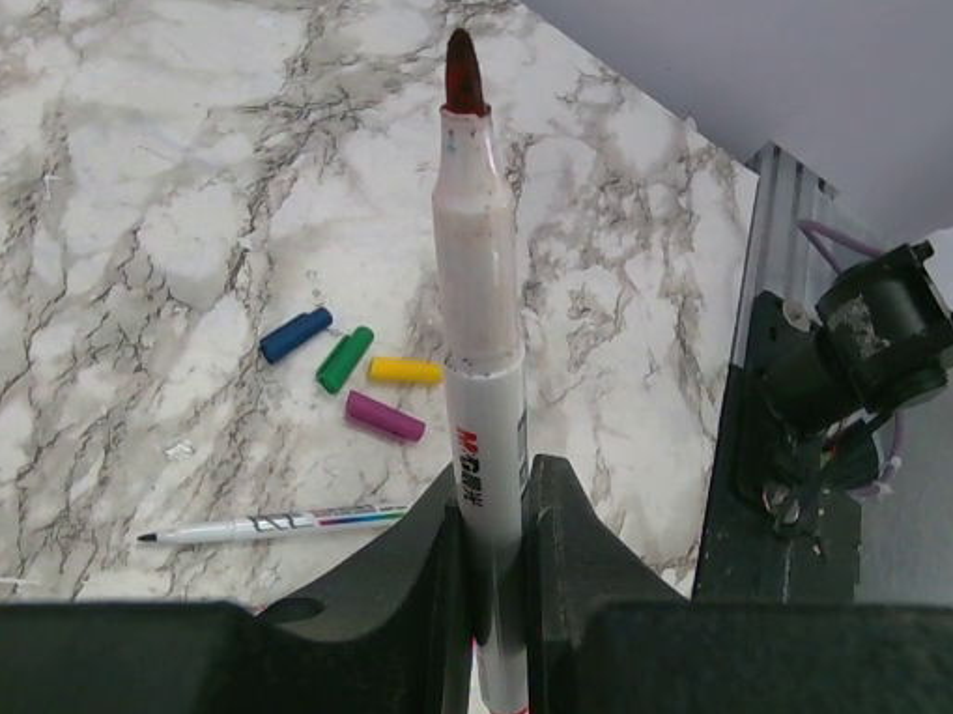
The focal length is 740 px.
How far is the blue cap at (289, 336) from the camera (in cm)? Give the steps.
Actual size: about 4.0 cm
Endpoints: (264, 354), (327, 310)
Apparent size = sqrt((327 - 264)^2 + (354 - 310)^2) = 77 px
Depth = focal length * actual size / apparent size = 740 * 4.0 / 77 = 38.4 cm
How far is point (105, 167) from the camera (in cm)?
36.5
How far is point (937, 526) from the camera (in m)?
0.566
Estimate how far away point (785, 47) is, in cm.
64.0
